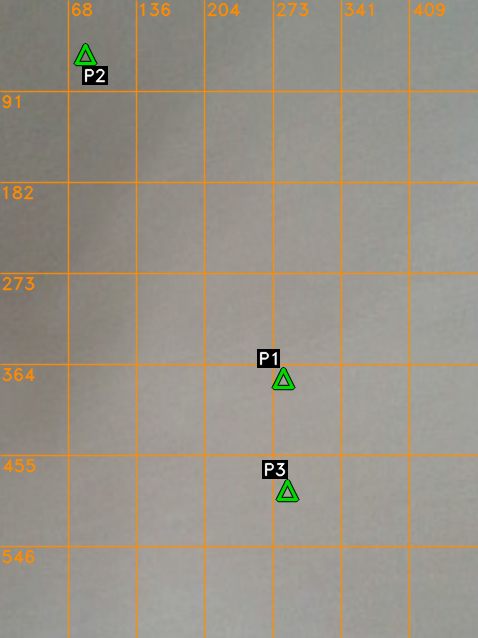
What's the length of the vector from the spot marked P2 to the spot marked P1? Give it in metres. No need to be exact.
Approximately 0.08 metres.

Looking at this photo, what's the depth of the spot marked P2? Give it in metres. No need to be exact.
Approximately 0.19 metres.

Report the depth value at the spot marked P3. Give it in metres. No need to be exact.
Approximately 0.18 metres.

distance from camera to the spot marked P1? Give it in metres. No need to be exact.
Approximately 0.18 metres.

